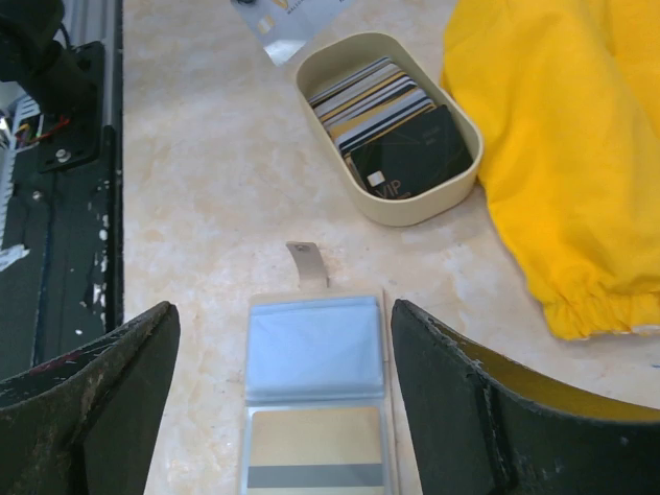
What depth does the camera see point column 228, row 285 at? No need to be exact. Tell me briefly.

Roughly 14 inches.

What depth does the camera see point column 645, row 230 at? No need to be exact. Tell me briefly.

Roughly 11 inches.

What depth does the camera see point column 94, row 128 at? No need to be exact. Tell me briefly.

Roughly 19 inches.

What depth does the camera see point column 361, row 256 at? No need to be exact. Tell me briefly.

Roughly 14 inches.

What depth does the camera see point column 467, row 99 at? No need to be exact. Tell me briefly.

Roughly 14 inches.

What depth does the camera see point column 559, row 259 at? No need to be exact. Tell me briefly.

Roughly 12 inches.

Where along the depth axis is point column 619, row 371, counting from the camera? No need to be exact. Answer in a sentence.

I'd say 12 inches.

